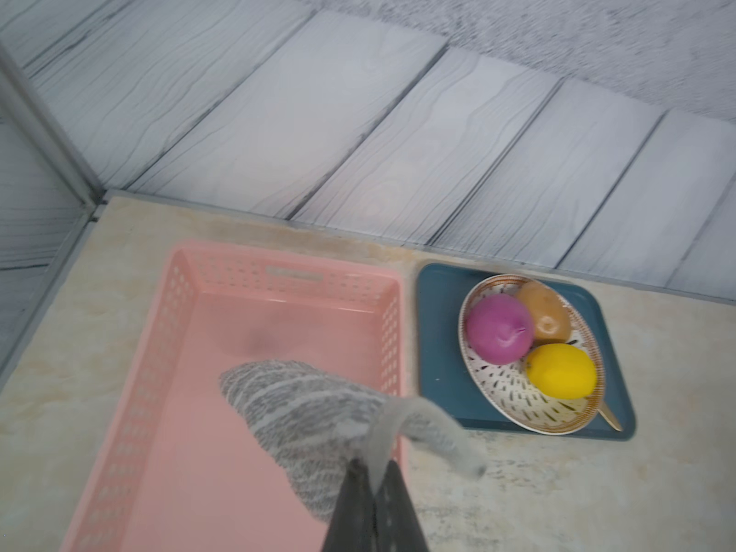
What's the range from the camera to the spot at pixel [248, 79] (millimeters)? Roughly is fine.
330
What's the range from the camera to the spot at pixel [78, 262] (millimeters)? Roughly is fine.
369
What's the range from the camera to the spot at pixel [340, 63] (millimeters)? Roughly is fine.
318
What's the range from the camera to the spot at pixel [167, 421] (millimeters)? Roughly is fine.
311
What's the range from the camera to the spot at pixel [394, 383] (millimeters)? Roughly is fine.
316
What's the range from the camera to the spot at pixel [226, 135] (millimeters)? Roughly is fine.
379
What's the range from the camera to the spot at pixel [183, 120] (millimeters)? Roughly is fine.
364
